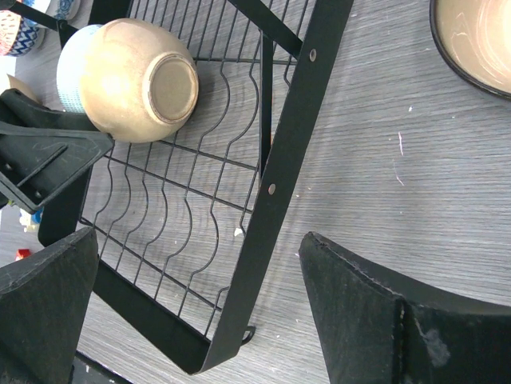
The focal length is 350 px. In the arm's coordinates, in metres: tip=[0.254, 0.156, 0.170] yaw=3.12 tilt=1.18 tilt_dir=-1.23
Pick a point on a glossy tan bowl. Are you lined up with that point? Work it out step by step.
Glossy tan bowl: pixel (140, 83)
Going straight down, the gripper lands at: (333, 244)
Error right in the image ≈ -0.107 m
Error up in the image ≈ 0.128 m
Image right, in the arm's axes = (cos(yaw), sin(yaw)) = (cos(3.12), sin(3.12)) = (-1.000, 0.022)
Image up, in the arm's axes = (-sin(yaw), cos(yaw)) = (-0.022, -1.000)
Move = error right × image right + error up × image up = -0.107 × (-1.000, 0.022) + 0.128 × (-0.022, -1.000) = (0.104, -0.130) m
Target = tip + move = (0.254, 0.156) + (0.104, -0.130) = (0.358, 0.026) m
Distance to move = √(0.104² + (-0.130)²) = 0.166 m
Lined up (within 0.02 m)? 0.166 ≥ 0.02, so no
